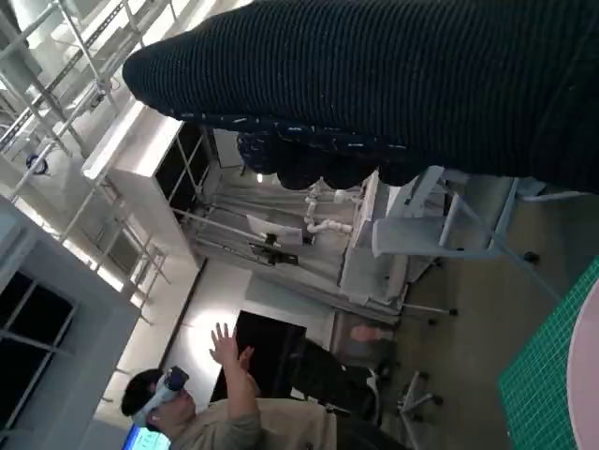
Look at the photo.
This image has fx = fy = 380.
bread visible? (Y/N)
N
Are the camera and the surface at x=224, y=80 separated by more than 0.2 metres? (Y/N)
N
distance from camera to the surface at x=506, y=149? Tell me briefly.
0.070 metres.
